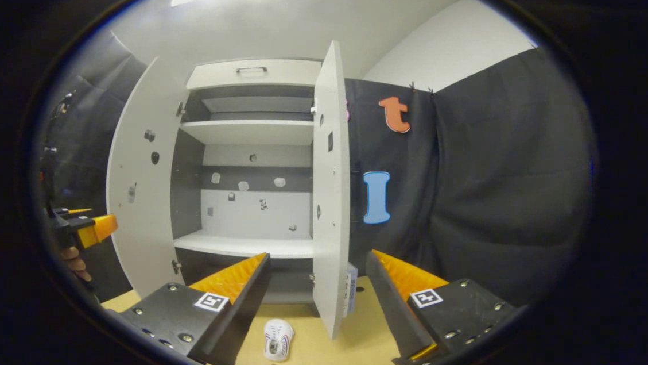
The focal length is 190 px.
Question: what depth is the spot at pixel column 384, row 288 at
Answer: 9.9 centimetres

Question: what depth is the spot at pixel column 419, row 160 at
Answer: 100.8 centimetres

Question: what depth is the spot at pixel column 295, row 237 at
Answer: 82.3 centimetres

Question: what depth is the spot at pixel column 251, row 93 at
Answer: 60.8 centimetres

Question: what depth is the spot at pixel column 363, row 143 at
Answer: 99.6 centimetres

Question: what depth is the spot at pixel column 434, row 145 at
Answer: 102.9 centimetres

